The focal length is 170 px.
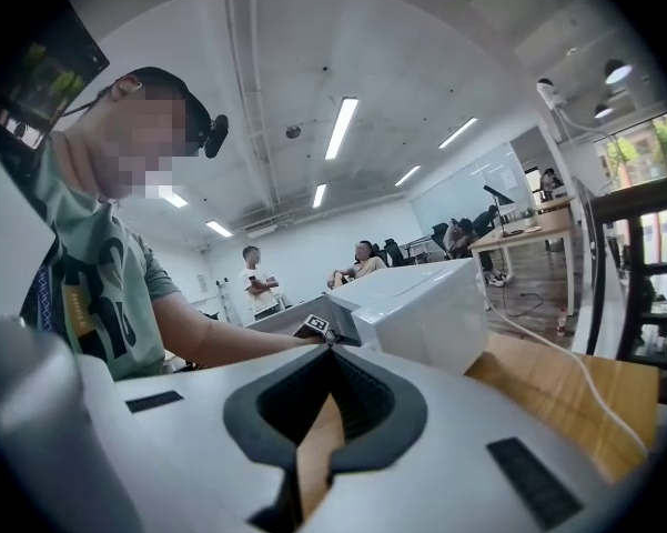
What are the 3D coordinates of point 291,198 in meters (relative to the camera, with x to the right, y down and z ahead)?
(-1.363, -2.216, 5.140)

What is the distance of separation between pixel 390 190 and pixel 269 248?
479.3 centimetres

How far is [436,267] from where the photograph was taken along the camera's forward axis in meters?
0.382

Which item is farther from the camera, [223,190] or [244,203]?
[244,203]

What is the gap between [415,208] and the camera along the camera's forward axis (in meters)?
6.100

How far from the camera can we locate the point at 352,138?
11.085 ft

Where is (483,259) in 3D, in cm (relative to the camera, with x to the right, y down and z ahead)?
(216.6, -10.6, 196.2)

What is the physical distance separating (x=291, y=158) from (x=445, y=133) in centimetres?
476.7

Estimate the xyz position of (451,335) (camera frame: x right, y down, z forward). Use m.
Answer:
(0.236, 0.139, 0.283)

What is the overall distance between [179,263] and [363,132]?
586.5cm

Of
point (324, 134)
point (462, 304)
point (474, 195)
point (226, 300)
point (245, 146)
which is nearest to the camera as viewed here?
point (462, 304)

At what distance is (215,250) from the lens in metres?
5.321

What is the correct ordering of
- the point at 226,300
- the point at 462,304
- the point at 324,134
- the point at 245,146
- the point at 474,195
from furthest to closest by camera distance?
1. the point at 226,300
2. the point at 474,195
3. the point at 324,134
4. the point at 245,146
5. the point at 462,304

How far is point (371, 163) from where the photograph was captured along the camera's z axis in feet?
15.948

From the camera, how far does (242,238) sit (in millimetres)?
5424

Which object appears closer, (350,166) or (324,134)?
(324,134)

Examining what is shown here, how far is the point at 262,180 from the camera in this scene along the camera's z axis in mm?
3407

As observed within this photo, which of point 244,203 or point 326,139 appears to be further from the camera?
point 244,203

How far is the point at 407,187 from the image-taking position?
5832mm

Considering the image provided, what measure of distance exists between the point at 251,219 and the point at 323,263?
2808mm

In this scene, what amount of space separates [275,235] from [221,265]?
89.68 inches

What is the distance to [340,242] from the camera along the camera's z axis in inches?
224.98

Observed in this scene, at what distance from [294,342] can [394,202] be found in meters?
6.520
